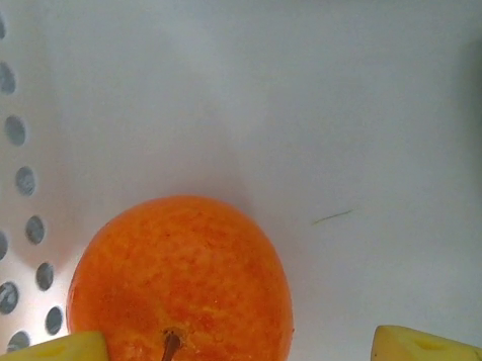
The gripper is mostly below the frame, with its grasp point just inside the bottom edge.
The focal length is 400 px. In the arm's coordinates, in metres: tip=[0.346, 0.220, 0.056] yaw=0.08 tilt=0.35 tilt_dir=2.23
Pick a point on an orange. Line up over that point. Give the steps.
Orange: at (179, 299)
Spot straight below the gripper: (242, 343)
Offset right in the image ≈ -0.015 m
Offset up in the image ≈ 0.011 m
Image right, in the arm's axes = (cos(yaw), sin(yaw)) = (cos(0.08), sin(0.08)) = (0.997, 0.080)
Image up, in the arm's axes = (-sin(yaw), cos(yaw)) = (-0.080, 0.997)
Move = offset right × image right + offset up × image up = -0.015 × (0.997, 0.080) + 0.011 × (-0.080, 0.997) = (-0.016, 0.010) m
Target = tip + move = (0.346, 0.220) + (-0.016, 0.010) = (0.330, 0.230) m
Length of the move = √((-0.016)² + 0.010²) = 0.019 m
Lined up before moving (within 0.02 m)? 0.019 < 0.02, so yes
